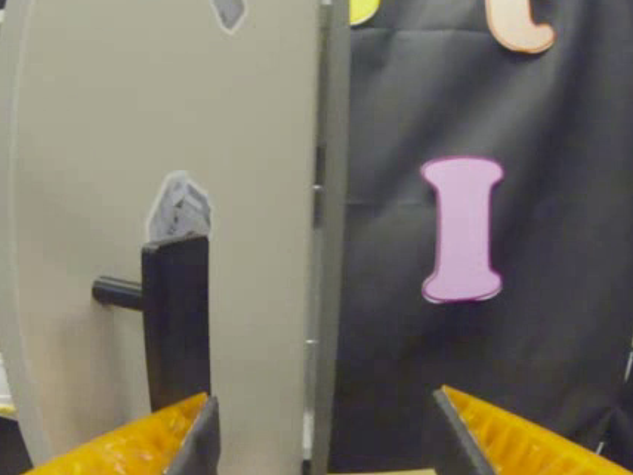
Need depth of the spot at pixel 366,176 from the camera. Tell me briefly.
Roughly 92.4 cm from the viewpoint.

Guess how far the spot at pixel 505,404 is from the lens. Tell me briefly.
It's roughly 94.2 cm from the lens.

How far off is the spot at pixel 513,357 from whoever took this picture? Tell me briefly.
It's about 93.1 cm away.

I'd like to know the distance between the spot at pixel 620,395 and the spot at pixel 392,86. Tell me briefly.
About 98.2 cm, straight-line.

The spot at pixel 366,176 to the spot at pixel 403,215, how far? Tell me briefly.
Estimated: 11.3 cm.

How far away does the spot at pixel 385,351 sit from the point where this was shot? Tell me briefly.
Looks like 94.3 cm.

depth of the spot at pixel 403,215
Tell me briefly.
Roughly 92.5 cm.

